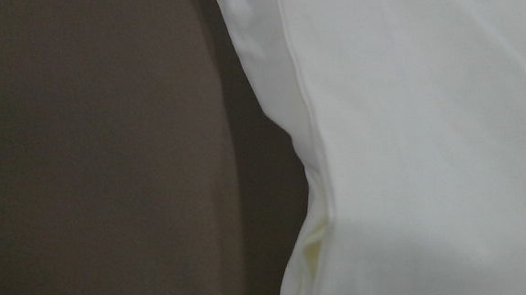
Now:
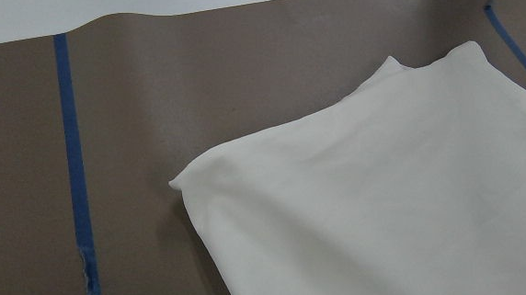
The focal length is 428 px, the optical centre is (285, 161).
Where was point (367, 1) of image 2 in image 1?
out of view
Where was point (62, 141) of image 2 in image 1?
out of view
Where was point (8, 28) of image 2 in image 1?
out of view
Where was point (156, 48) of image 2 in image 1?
out of view
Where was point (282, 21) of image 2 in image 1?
out of view
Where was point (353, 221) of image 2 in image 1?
out of view
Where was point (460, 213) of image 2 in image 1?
out of view
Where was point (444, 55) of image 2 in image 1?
out of view
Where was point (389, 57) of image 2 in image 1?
out of view
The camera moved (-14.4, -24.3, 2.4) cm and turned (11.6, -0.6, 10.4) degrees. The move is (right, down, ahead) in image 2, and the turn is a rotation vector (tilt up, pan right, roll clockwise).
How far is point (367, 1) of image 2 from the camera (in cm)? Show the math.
Match in image 1: out of view, so can't triangulate
Depth by eye ≈ 42.2 cm
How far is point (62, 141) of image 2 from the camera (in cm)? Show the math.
Match in image 1: out of view, so can't triangulate
Depth by eye ≈ 31.1 cm
